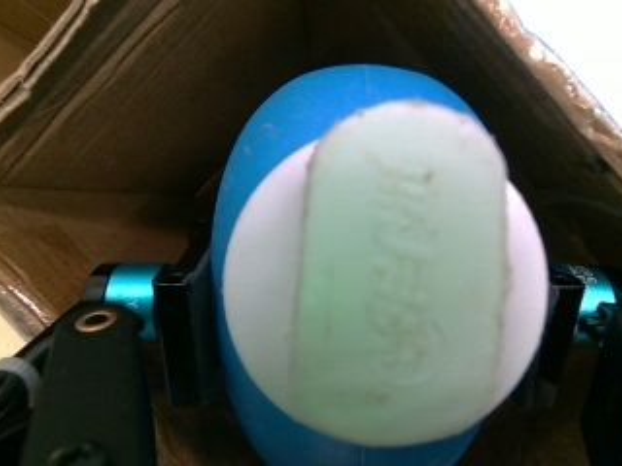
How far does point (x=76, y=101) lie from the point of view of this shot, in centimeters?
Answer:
Approximately 9.2 cm
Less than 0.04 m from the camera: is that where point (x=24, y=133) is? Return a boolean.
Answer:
False
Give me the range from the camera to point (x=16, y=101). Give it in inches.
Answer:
Approximately 3.1 in
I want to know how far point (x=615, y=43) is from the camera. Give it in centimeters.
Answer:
Approximately 22.1 cm
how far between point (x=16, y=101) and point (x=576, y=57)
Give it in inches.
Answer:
Approximately 9.9 in
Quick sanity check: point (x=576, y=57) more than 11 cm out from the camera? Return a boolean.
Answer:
True
